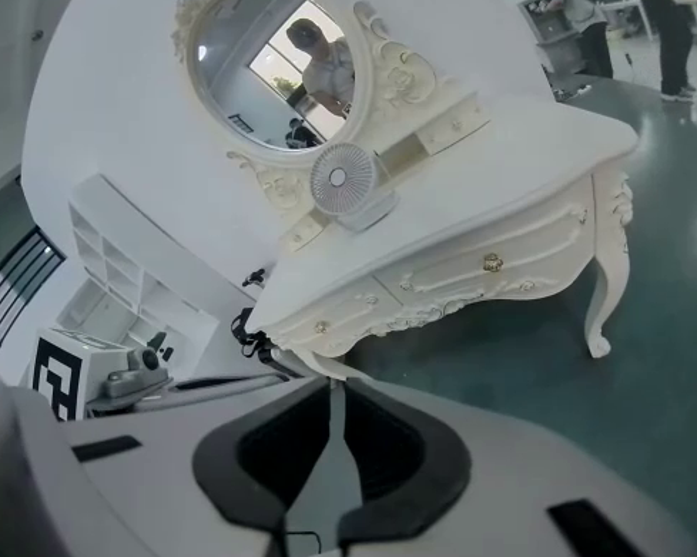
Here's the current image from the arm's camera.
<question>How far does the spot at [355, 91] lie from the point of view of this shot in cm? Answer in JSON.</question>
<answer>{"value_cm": 47.2}</answer>
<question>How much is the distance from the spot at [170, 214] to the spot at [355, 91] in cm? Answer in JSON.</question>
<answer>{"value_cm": 108.2}</answer>
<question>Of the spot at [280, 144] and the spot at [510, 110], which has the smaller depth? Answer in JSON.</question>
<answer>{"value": "spot at [510, 110]"}</answer>
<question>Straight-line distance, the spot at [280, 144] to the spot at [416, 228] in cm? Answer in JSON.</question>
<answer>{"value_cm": 62.4}</answer>
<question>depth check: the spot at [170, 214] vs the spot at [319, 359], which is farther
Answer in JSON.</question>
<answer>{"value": "spot at [170, 214]"}</answer>
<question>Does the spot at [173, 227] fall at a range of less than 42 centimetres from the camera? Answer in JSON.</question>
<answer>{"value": false}</answer>
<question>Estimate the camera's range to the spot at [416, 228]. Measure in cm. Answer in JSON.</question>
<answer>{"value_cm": 34.0}</answer>
